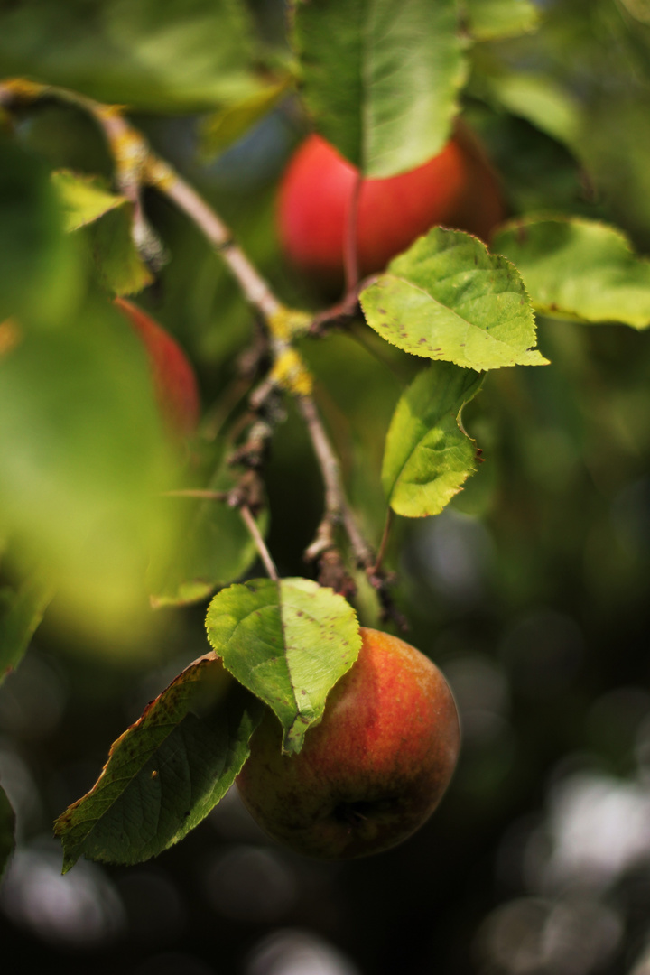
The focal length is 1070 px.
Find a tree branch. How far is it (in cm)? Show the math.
Location: (331, 491)
Edge pixels: (306, 396), (363, 568)
Span in pixels = √((363 - 306)² + (568 - 396)²) = 181 px
True span ≈ 5.6 cm
Depth = focal length · true span / span in pixels = 1070 · 5.6 / 181 = 33.1 cm
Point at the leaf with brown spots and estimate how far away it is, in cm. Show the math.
Location: (163, 770)
Edge pixels: (64, 872), (237, 684)
Span in pixels = √((237 - 64)² + (872 - 684)²) = 255 px
True span ≈ 6.6 cm
Depth = focal length · true span / span in pixels = 1070 · 6.6 / 255 = 27.7 cm
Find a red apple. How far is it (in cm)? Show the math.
Location: (359, 757)
Edge pixels: (278, 840), (441, 675)
Span in pixels = √((441 - 278)² + (840 - 675)²) = 232 px
True span ≈ 6.2 cm
Depth = focal length · true span / span in pixels = 1070 · 6.2 / 232 = 28.6 cm
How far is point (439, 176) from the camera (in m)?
0.38
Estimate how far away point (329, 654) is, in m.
0.27
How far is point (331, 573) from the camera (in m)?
0.32
